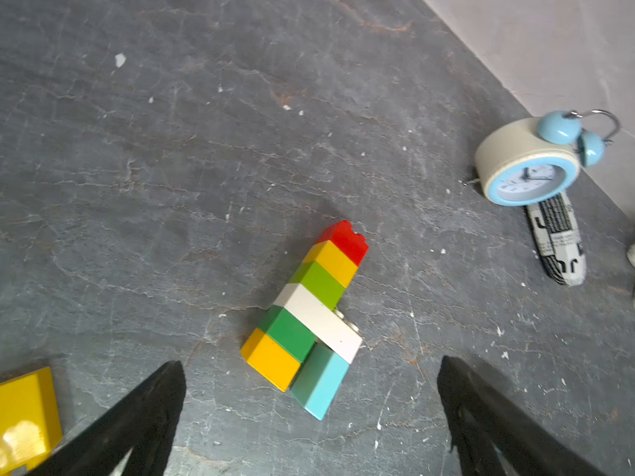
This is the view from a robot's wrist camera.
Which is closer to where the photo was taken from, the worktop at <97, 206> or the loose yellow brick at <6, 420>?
the loose yellow brick
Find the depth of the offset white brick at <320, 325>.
7.5 in
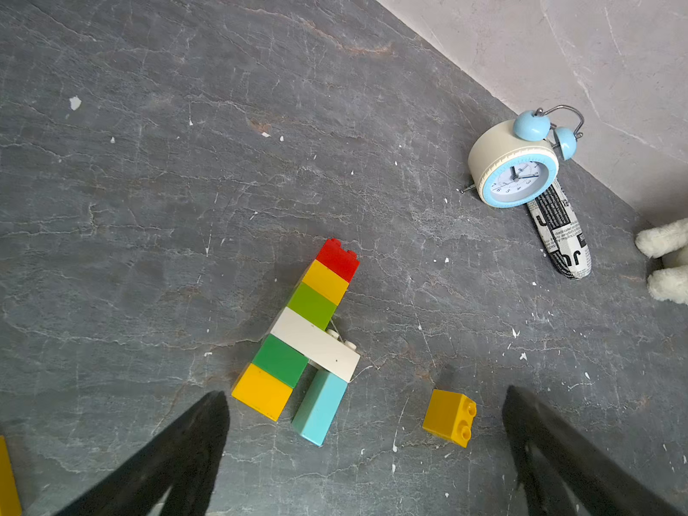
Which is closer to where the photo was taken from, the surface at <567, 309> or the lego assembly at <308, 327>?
the lego assembly at <308, 327>
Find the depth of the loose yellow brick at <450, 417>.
8.8 in
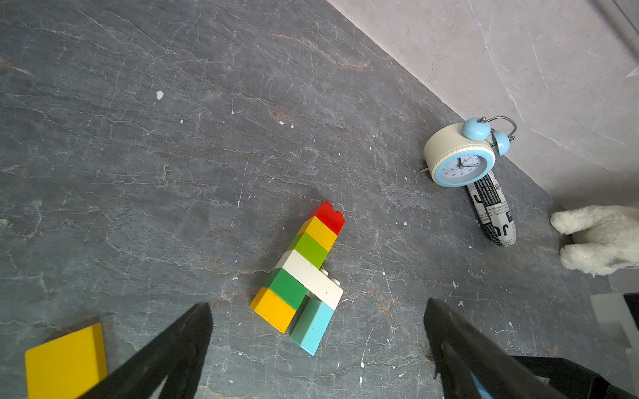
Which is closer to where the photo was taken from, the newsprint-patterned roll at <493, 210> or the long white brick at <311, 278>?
the long white brick
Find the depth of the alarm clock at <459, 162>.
12.9 in
